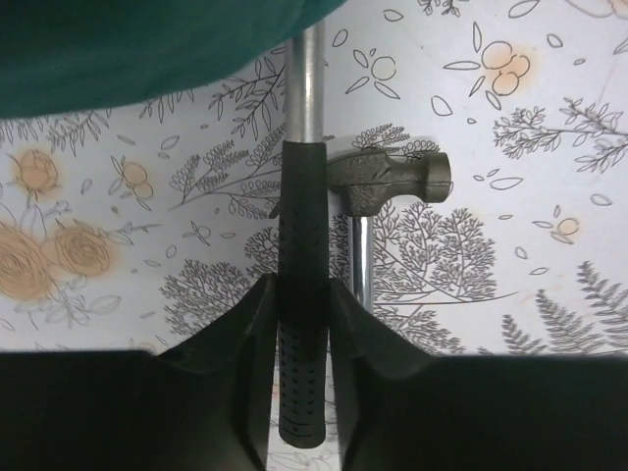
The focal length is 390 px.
point x=113, y=143 camera distance = 154 millimeters
point x=428, y=317 or point x=566, y=235 farther away = point x=428, y=317
estimated 3D distance, point x=327, y=308 to point x=113, y=143 = 107 millimeters
point x=344, y=189 observed depth = 137 millimeters
depth at point x=494, y=178 = 143 millimeters
depth reading for point x=109, y=177 = 161 millimeters
point x=327, y=308 depth estimate = 139 millimeters
